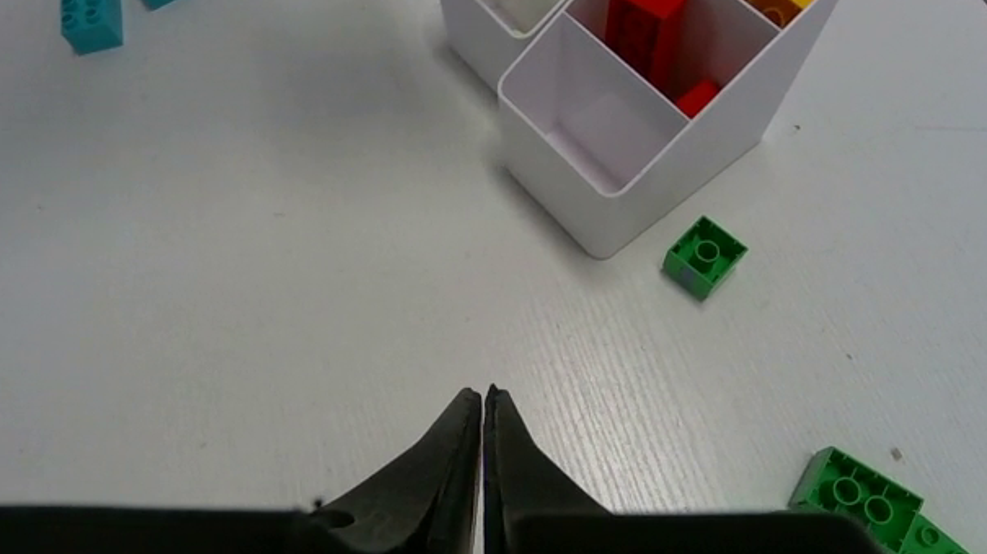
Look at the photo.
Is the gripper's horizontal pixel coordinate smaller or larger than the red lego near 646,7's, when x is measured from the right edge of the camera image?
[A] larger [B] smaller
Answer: A
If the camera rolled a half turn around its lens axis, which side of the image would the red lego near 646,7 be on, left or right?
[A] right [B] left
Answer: B
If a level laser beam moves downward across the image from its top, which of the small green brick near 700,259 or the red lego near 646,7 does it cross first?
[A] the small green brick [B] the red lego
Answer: B
